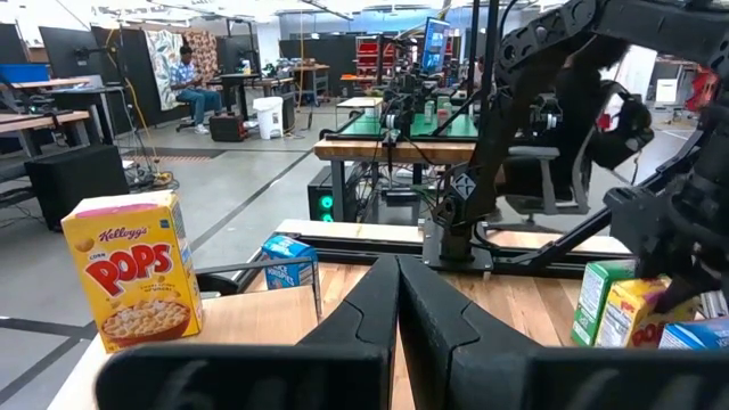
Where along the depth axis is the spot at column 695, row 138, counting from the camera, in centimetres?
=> ~53.7 cm.
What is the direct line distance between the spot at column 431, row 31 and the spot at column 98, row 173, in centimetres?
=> ~289.5 cm.
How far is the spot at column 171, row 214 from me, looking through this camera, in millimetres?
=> ~290 mm.
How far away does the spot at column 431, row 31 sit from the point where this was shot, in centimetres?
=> ~269.4 cm.
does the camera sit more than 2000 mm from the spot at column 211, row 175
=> Yes.
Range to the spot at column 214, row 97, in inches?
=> ~220.4 in.
